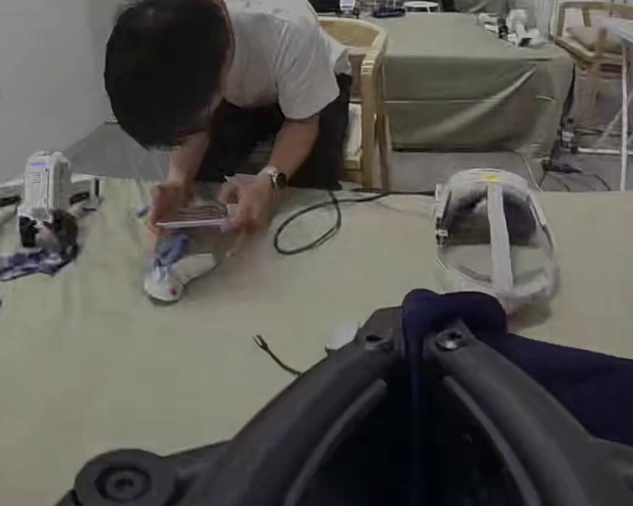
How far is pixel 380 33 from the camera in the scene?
108.5 centimetres

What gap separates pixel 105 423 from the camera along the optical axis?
20.19 inches

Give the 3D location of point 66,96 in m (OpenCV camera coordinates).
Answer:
(-1.561, -0.807, 2.128)

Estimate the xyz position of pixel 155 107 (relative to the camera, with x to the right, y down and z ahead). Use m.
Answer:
(-0.250, -0.201, 0.573)

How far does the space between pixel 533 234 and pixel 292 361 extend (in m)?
0.43

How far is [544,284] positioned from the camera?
536 millimetres

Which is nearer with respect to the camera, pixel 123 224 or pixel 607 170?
pixel 123 224

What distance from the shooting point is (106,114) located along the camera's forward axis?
2544 mm

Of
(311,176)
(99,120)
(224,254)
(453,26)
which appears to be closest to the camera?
(224,254)

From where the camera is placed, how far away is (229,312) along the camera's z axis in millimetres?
655

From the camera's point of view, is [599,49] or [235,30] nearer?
[235,30]

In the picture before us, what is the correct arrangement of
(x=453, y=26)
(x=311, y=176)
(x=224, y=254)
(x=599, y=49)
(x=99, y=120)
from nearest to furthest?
(x=224, y=254), (x=311, y=176), (x=599, y=49), (x=453, y=26), (x=99, y=120)

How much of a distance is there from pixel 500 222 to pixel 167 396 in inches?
21.44

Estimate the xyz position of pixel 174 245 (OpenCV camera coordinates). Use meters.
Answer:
(-0.258, -0.003, 0.742)

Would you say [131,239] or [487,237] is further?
[131,239]

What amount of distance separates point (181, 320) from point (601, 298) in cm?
66.5

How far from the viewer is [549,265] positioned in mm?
568

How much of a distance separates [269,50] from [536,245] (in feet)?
1.99

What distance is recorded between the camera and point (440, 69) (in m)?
1.58

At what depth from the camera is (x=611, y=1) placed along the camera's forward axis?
2.25 meters

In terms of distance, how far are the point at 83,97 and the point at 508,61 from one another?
247.9 cm

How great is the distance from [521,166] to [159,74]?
5.538ft

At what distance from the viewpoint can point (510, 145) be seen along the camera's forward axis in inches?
70.81
